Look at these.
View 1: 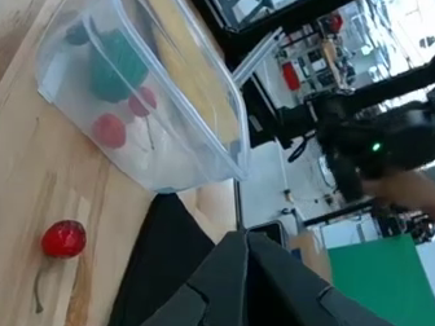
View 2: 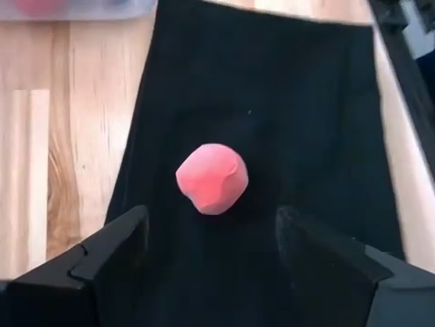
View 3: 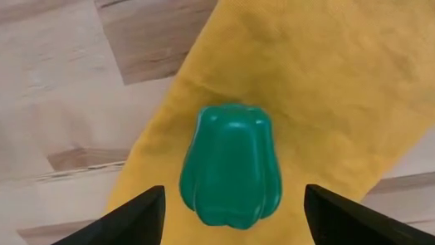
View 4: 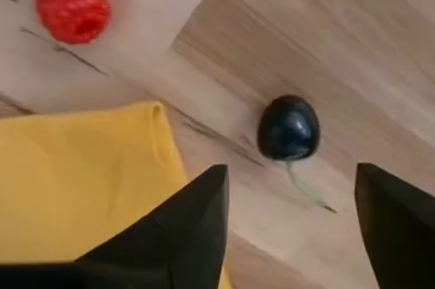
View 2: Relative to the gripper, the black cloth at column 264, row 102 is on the right.
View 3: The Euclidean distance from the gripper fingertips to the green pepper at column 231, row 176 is 0.9 cm.
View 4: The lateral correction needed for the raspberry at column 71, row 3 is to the left.
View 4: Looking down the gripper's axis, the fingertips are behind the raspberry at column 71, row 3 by 3.7 cm.
